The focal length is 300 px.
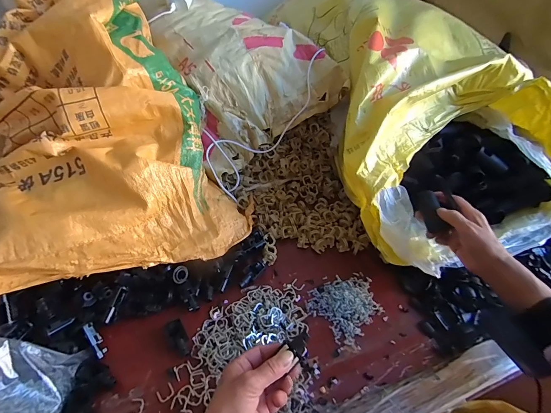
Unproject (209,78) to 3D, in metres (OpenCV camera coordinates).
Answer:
(-0.137, -0.263, 0.596)

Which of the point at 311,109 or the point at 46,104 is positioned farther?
the point at 311,109

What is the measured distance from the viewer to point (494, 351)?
1.428 feet

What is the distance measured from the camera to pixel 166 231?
0.489 meters

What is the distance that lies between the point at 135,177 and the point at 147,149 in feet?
0.233

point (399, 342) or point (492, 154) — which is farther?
point (492, 154)

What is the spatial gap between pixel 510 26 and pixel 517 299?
0.777 m

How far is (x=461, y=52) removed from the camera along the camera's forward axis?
2.118 ft

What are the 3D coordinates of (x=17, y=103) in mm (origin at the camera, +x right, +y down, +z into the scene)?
(-444, -178, 496)

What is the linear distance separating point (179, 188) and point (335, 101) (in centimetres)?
36.2

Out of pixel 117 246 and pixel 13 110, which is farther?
pixel 13 110

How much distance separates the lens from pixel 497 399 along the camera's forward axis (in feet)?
2.455

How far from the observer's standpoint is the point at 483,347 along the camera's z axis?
17.43 inches

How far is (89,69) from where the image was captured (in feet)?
1.635

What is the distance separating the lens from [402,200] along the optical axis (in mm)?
496

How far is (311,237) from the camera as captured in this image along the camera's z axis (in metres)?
0.578

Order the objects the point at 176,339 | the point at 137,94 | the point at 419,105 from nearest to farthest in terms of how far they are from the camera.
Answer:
1. the point at 176,339
2. the point at 137,94
3. the point at 419,105

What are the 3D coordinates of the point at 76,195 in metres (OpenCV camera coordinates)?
(-0.315, -0.019, 0.468)

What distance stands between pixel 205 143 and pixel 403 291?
44.7 centimetres

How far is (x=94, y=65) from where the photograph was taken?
19.41 inches

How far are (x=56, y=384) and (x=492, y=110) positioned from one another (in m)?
0.836

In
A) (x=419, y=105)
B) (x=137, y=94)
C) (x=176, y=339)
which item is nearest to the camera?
(x=176, y=339)

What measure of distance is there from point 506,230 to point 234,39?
64.4cm
